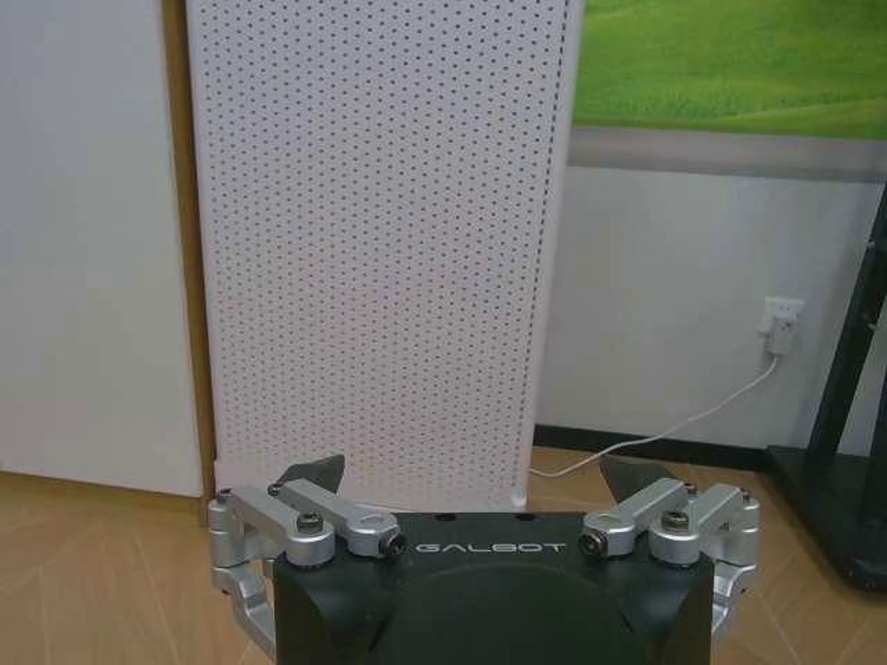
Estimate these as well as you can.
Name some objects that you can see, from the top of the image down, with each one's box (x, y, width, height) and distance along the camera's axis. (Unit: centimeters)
white perforated panel: [188, 0, 394, 510]; 79.2 cm
green grass picture: [574, 0, 313, 139]; 109.5 cm
black metal stand: [768, 187, 119, 405]; 109.1 cm
white wall socket: [758, 296, 47, 39]; 123.2 cm
white power plug: [765, 313, 33, 43]; 121.9 cm

